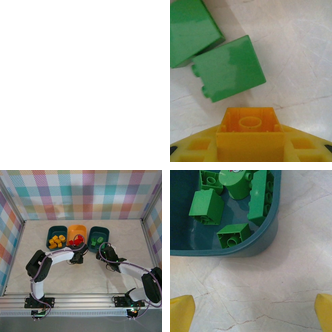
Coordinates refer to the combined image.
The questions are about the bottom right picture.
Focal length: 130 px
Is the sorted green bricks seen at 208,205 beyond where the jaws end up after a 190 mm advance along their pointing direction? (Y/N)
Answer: N.
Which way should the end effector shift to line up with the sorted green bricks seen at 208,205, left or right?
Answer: Left.
